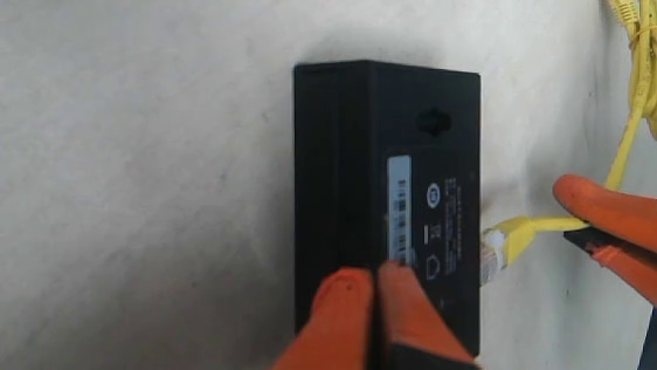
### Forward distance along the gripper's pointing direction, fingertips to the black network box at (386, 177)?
0.013 meters

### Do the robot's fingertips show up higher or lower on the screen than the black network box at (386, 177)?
lower

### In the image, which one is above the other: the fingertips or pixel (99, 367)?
the fingertips

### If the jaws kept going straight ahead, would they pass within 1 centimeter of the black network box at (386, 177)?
no

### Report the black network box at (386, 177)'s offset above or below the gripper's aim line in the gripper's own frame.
up 0.023 meters

